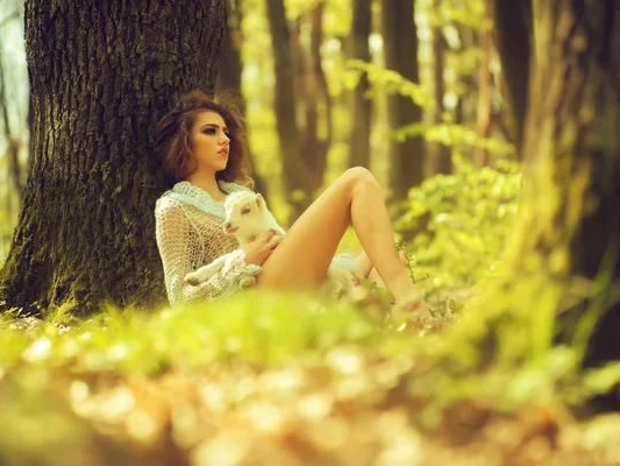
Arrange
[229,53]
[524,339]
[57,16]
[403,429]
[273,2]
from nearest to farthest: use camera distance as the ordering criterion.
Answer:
1. [403,429]
2. [524,339]
3. [57,16]
4. [229,53]
5. [273,2]

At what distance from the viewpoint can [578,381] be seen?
102 inches

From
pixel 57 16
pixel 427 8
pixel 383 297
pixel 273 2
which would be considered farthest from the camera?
pixel 427 8

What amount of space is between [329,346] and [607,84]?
132 cm

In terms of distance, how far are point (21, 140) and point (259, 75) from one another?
6.55m

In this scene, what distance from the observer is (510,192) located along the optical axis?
7.31 m

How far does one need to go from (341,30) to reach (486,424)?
16.4 m

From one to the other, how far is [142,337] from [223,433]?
1025mm

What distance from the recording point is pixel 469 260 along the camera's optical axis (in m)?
8.39

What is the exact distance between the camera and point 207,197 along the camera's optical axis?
523cm

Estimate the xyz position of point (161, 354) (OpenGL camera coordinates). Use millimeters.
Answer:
(-557, -455, -2997)

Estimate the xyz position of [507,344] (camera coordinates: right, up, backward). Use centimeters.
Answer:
(65, -36, -261)

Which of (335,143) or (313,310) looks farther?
(335,143)

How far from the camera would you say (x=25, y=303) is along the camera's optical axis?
5330 mm

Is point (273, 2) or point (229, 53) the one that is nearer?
point (229, 53)

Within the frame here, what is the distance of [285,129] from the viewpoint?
1285 centimetres

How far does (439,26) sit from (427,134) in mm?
8399

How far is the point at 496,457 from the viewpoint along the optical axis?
2.15 m

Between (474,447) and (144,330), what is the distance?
1.50 m

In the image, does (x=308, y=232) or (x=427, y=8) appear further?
(x=427, y=8)

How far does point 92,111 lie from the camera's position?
5.24 meters

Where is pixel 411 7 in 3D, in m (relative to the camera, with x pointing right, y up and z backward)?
(1.34, 2.97, -10.54)

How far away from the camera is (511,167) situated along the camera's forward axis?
7.67m
